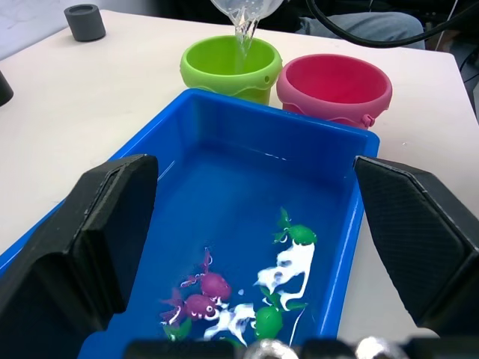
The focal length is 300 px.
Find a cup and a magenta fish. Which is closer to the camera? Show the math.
Cup: at (340, 89), depth ≈ 35.0 cm
Magenta fish: at (215, 287), depth ≈ 22.4 cm
Comparison: 22.4 < 35.0
Answer: magenta fish
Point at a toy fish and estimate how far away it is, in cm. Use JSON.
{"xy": [301, 235], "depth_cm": 25.6}
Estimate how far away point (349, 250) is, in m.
0.190
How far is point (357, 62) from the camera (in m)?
0.330
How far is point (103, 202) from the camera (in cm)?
6.3
